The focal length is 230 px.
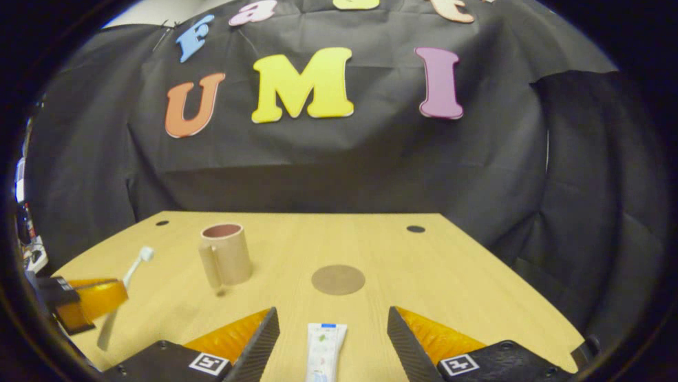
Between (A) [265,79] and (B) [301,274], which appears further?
(A) [265,79]

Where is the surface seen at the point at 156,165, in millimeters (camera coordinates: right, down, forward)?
(-808, -157, 723)

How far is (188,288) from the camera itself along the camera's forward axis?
0.279 meters

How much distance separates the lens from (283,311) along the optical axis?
0.258 meters

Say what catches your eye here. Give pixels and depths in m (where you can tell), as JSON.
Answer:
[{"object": "cup", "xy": [224, 254], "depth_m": 0.300}, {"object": "toothbrush", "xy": [145, 255]}, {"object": "white toothpaste tube", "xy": [322, 369], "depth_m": 0.147}, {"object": "round brown coaster", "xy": [338, 280], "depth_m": 0.341}]

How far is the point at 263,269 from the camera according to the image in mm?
367

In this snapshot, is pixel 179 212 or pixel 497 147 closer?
pixel 497 147

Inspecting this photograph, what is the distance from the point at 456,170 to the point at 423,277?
1.550 ft

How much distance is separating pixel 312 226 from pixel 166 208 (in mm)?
723

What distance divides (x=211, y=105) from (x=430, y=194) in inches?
35.86

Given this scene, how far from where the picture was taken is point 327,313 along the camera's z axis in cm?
25.8

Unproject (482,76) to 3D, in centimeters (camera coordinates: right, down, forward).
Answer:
(51.8, -49.5, 57.1)

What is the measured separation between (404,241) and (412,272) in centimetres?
14.1

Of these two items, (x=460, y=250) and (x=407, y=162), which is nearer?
(x=460, y=250)

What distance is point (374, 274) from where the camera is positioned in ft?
1.180

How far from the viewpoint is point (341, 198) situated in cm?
72.5

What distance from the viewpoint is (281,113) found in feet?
2.313

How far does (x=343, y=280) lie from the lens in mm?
339
